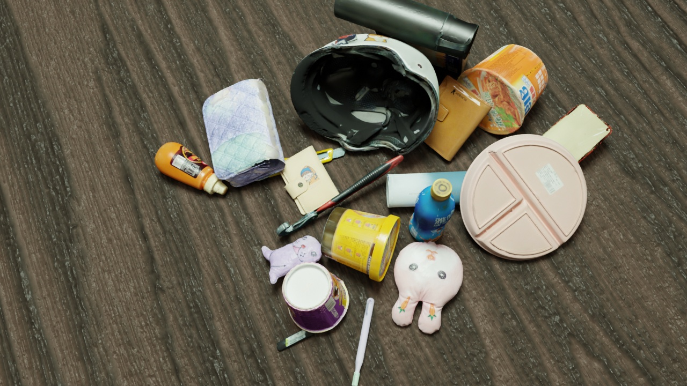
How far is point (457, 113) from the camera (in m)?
0.935
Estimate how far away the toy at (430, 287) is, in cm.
87.1
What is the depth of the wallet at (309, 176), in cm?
95.3
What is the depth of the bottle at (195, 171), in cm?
96.0
